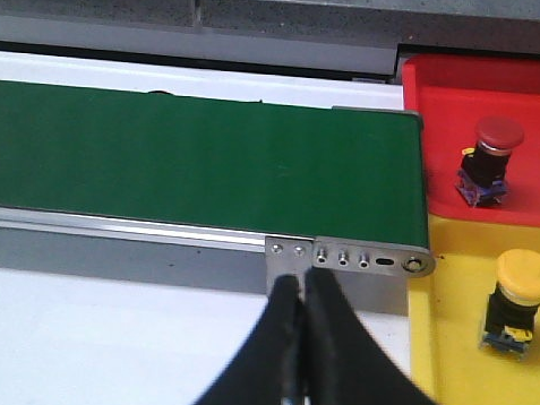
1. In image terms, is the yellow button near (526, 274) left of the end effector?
no
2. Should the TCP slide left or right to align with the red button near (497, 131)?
right
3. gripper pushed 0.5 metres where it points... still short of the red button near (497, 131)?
no
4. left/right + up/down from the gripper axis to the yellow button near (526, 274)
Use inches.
right: 5.3 inches, then down: 4.4 inches
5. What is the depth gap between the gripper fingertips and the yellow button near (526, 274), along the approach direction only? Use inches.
7.9 inches
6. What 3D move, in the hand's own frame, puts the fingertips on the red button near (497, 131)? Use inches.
right: 6.0 inches, then down: 2.4 inches, then forward: 13.0 inches
